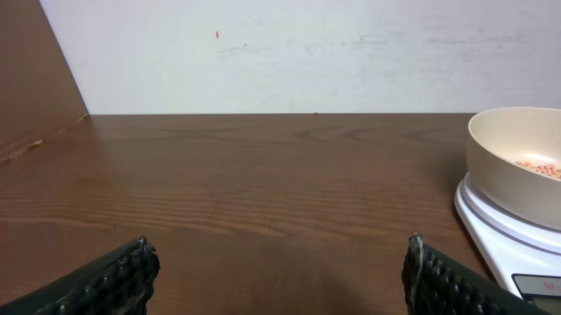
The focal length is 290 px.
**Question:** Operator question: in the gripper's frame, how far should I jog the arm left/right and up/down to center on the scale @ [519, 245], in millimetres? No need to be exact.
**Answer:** right 222 millimeters, down 118 millimeters

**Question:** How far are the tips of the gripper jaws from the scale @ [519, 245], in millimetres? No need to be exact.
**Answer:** 284 millimeters

